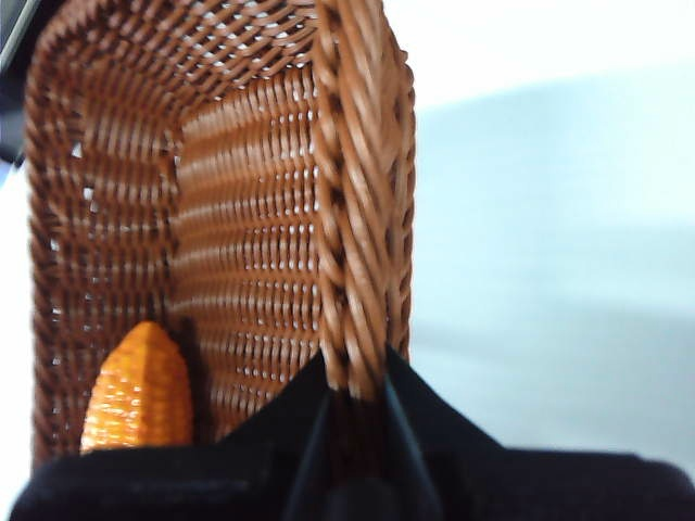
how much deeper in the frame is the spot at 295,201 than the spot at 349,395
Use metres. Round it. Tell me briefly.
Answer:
Looks like 0.09 m.
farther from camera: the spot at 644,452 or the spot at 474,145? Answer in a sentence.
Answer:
That would be the spot at 474,145.
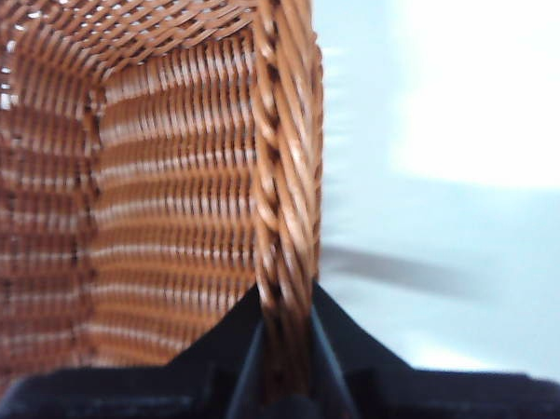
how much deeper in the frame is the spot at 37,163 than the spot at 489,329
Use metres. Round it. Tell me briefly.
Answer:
Looks like 0.08 m.
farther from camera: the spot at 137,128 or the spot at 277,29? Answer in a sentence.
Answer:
That would be the spot at 137,128.
